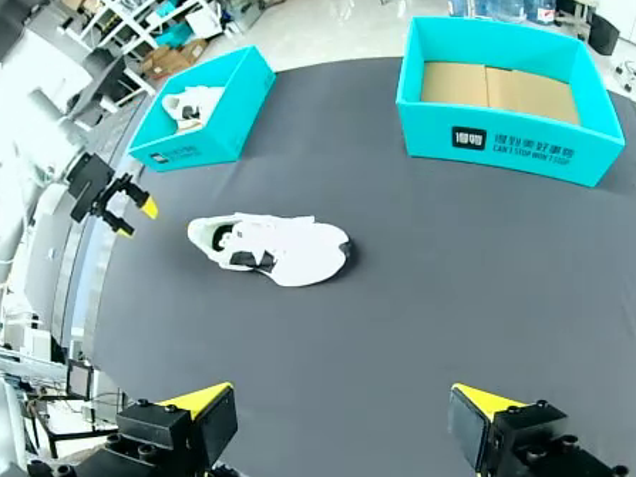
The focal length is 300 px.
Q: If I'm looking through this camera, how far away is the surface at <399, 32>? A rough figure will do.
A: About 184 cm.
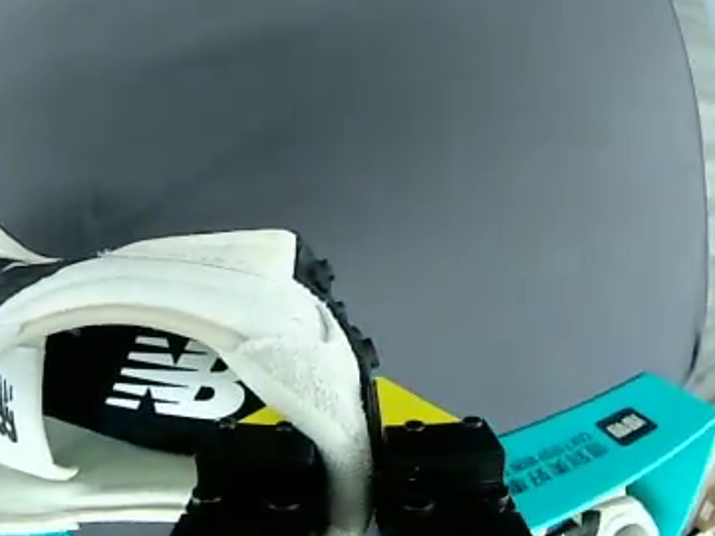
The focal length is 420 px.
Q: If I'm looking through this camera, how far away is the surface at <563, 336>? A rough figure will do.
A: About 40 cm.
